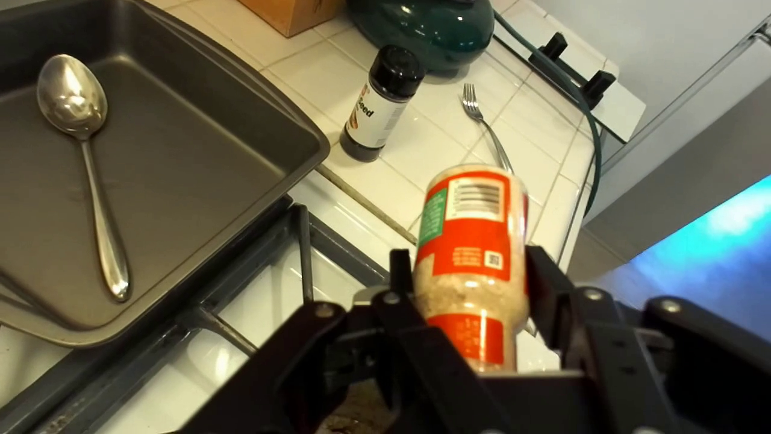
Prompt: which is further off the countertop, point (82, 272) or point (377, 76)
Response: Point (377, 76).

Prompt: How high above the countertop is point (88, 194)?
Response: Approx. 3.0 cm.

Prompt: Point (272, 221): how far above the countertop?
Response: Approx. 0.0 cm.

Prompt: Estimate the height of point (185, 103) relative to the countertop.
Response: Approx. 2.7 cm.

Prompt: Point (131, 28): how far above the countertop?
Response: Approx. 5.5 cm.

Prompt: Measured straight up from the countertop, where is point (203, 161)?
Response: Approx. 2.5 cm.

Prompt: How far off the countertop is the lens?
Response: Approx. 31.6 cm.

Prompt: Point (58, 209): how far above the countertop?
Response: Approx. 2.9 cm.

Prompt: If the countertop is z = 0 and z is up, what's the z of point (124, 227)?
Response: Approx. 2.7 cm.

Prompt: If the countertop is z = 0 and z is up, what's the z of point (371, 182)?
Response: Approx. 0.0 cm.

